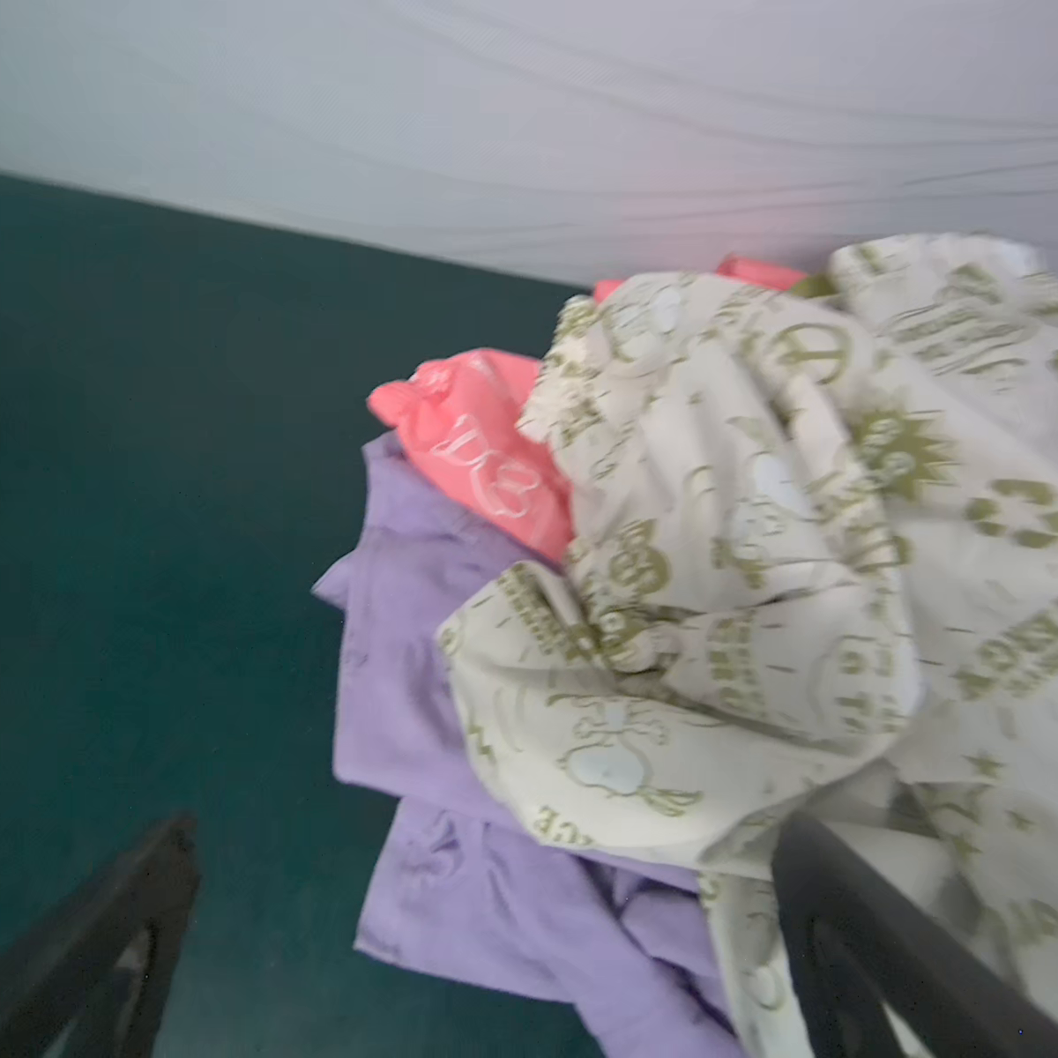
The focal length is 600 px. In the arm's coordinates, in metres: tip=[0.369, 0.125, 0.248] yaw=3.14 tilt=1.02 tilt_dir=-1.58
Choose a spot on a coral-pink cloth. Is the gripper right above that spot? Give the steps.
Coral-pink cloth: at (449, 413)
Where the gripper would land: (449, 892)
Error right in the image ~ 0.002 m
Error up in the image ~ 0.248 m
Image right, in the arm's axes = (cos(yaw), sin(yaw)) = (cos(3.14), sin(3.14)) = (-1.000, 0.002)
Image up, in the arm's axes = (-sin(yaw), cos(yaw)) = (-0.002, -1.000)
Move = error right * image right + error up * image up = 0.002 * (-1.000, 0.002) + 0.248 * (-0.002, -1.000) = (-0.002, -0.248) m
New position = tip + move = (0.369, 0.125) + (-0.002, -0.248) = (0.367, -0.123) m
Length of the move = sqrt((-0.002)**2 + (-0.248)**2) = 0.248 m
Lined up (within 0.02 m)? 0.248 >= 0.02, so no
